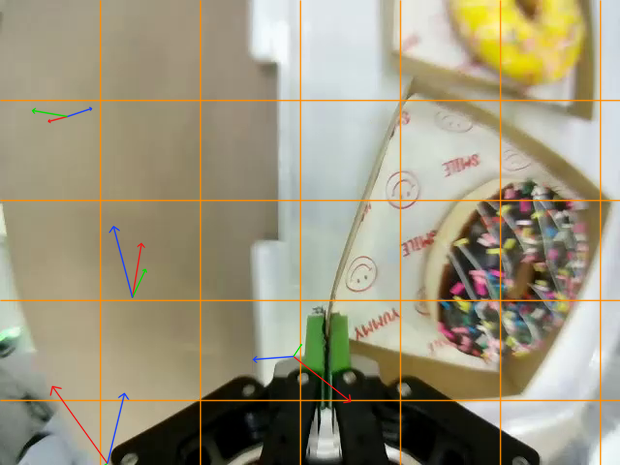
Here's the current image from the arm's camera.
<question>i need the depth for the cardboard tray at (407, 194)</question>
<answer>approx. 18.4 centimeters</answer>
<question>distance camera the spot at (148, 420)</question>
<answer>approx. 27.9 centimeters</answer>
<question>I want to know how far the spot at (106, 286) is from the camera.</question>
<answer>approx. 23.6 centimeters</answer>
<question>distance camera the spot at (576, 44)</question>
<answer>approx. 14.9 centimeters</answer>
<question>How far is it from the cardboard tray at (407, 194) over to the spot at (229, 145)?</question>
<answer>approx. 11.0 centimeters</answer>
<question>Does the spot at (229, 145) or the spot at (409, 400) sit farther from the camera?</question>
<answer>the spot at (229, 145)</answer>
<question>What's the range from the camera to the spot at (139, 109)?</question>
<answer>approx. 19.8 centimeters</answer>
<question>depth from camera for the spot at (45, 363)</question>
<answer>approx. 26.4 centimeters</answer>
